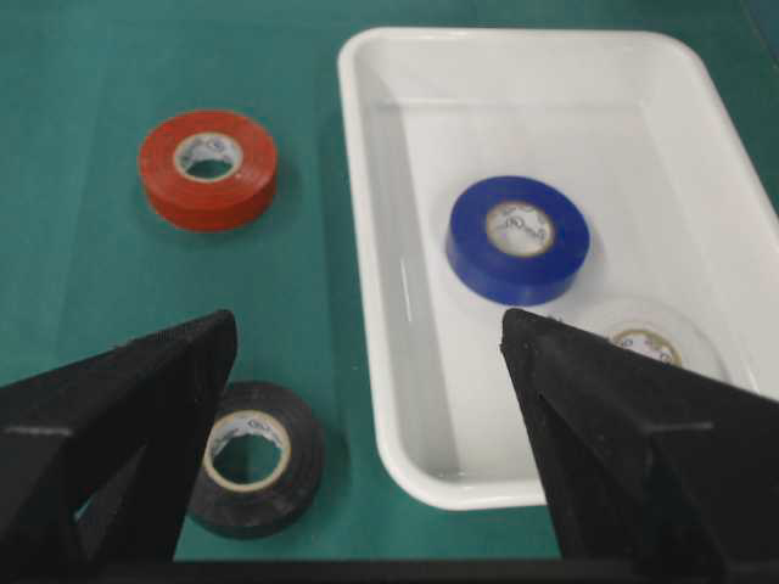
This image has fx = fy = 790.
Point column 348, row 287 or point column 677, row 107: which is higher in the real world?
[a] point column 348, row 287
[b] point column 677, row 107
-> b
